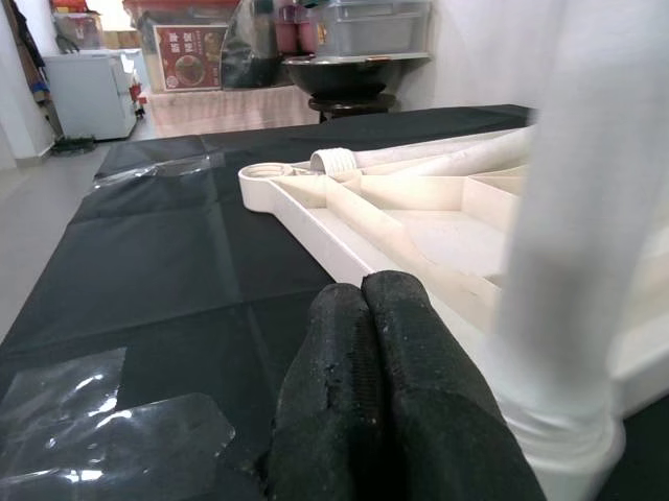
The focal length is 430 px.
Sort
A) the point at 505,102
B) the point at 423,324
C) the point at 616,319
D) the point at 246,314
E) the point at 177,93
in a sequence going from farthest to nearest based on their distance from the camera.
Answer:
1. the point at 177,93
2. the point at 505,102
3. the point at 246,314
4. the point at 616,319
5. the point at 423,324

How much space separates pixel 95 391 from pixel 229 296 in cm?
9.9

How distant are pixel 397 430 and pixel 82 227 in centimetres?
42.9

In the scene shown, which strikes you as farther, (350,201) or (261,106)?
(261,106)

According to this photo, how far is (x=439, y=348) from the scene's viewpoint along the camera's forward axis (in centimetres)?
6.7

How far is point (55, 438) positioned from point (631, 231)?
0.797 feet

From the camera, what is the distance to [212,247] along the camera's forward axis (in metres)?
0.359

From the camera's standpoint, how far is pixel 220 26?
46.14 inches

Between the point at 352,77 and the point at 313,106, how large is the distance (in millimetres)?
132

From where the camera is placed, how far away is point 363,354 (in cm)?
6.9

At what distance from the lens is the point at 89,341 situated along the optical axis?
25.5 centimetres

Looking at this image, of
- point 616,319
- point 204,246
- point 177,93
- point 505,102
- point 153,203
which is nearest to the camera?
point 616,319

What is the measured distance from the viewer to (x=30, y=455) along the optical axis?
0.615 ft

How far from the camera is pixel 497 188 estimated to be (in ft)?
1.330

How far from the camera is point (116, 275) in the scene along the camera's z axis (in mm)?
326

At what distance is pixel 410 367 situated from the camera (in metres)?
0.064

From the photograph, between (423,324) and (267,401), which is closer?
(423,324)

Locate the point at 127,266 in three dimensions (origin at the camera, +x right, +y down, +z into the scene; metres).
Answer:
(-0.167, 0.012, 0.335)

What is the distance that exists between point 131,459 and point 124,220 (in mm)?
284

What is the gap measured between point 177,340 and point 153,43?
1150 mm

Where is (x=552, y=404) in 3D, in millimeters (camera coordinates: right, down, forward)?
(71, 51, 143)

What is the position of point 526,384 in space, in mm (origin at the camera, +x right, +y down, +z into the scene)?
(64, 46, 146)

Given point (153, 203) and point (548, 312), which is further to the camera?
point (153, 203)
